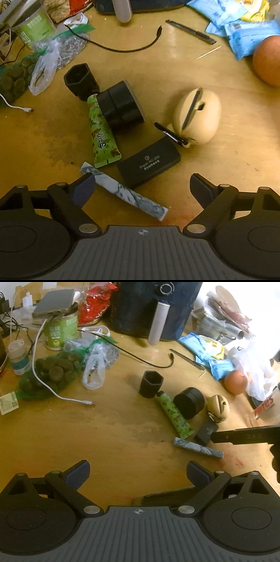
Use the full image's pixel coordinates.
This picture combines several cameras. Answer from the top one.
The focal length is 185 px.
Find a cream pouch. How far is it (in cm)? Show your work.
Location: (198, 117)
Opposite edges: (182, 146), (210, 90)
Apparent size = sqrt((210 - 182)^2 + (146 - 90)^2) = 63 px
Actual size ≈ 6.6 cm
Distance from the camera = focal length * actual size / apparent size = 185 * 6.6 / 63 = 19.4 cm
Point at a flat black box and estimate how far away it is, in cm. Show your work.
Location: (148, 161)
Opposite edges: (120, 178), (176, 147)
Apparent size = sqrt((176 - 120)^2 + (178 - 147)^2) = 64 px
Actual size ≈ 6.7 cm
Distance from the camera = focal length * actual size / apparent size = 185 * 6.7 / 64 = 19.4 cm
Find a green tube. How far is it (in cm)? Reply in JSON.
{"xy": [101, 132], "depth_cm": 21.0}
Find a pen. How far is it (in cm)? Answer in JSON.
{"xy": [190, 31], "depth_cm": 27.7}
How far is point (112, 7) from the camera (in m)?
0.309
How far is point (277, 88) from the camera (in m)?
0.219
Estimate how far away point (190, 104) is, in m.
0.186
